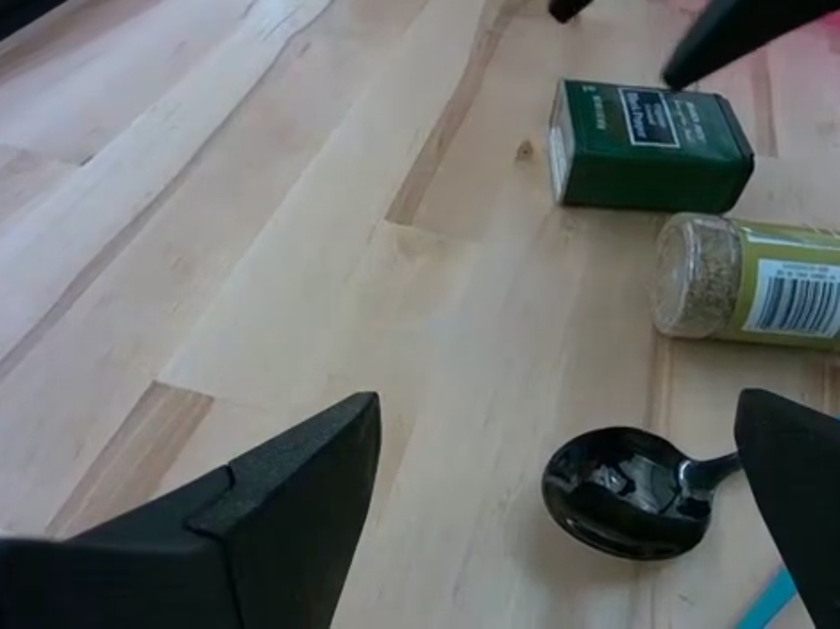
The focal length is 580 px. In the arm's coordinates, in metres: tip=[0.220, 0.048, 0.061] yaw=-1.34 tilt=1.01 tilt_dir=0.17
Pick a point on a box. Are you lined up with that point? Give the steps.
Box: at (649, 143)
Going straight down, the gripper lands at: (518, 538)
Error right in the image ≈ 0.054 m
Error up in the image ≈ 0.153 m
Image right, in the arm's axes = (cos(yaw), sin(yaw)) = (cos(-1.34), sin(-1.34)) = (0.229, -0.973)
Image up, in the arm's axes = (-sin(yaw), cos(yaw)) = (0.973, 0.229)
Move = error right × image right + error up × image up = 0.054 × (0.229, -0.973) + 0.153 × (0.973, 0.229) = (0.161, -0.018) m
New position = tip + move = (0.220, 0.048) + (0.161, -0.018) = (0.381, 0.030) m
Length of the move = √(0.161² + (-0.018)²) = 0.162 m
Lined up (within 0.02 m)? 0.162 ≥ 0.02, so no
